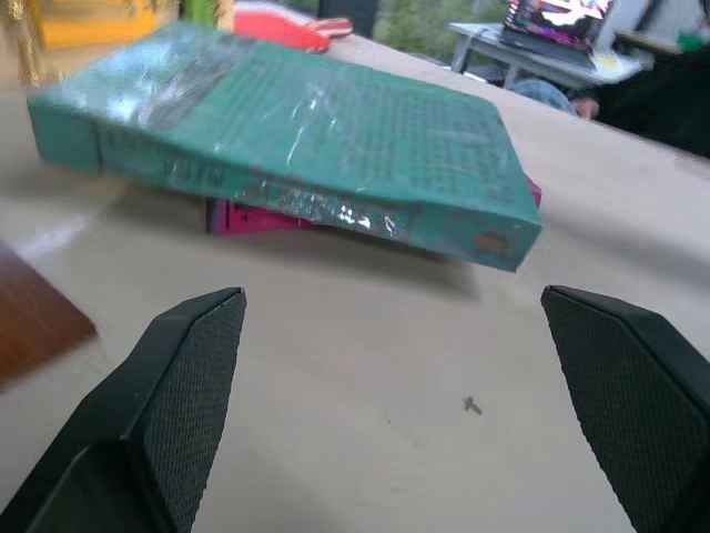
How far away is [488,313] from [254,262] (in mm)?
111

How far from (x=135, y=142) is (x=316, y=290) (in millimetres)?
101

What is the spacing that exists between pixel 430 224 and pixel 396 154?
0.152 feet

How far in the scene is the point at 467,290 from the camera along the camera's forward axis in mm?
216

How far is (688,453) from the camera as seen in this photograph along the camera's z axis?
0.197 ft

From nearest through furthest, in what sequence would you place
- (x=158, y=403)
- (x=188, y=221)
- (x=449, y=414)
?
(x=158, y=403) → (x=449, y=414) → (x=188, y=221)

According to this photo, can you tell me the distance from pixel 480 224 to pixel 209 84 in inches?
6.45

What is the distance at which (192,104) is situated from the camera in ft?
0.706

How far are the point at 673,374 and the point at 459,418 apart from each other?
10.1 centimetres

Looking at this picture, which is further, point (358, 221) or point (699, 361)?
point (358, 221)

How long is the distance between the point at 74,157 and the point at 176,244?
0.061 metres

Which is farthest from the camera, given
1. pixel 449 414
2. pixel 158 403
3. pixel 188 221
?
pixel 188 221

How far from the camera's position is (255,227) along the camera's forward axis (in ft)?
0.707

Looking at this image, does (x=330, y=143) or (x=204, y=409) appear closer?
(x=204, y=409)

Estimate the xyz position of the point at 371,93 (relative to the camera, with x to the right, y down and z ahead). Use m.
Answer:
(0.011, -0.114, 0.284)

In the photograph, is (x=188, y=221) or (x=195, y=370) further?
(x=188, y=221)

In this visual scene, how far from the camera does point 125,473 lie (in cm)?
5.6

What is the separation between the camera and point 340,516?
0.120 meters

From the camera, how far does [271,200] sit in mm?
198

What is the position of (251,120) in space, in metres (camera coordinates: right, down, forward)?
(-0.051, -0.074, 0.218)

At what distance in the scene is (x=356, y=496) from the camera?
0.126 metres

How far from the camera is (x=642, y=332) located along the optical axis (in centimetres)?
7.2

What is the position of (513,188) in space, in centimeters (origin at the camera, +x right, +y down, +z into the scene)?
(8.1, -4.1, 22.2)
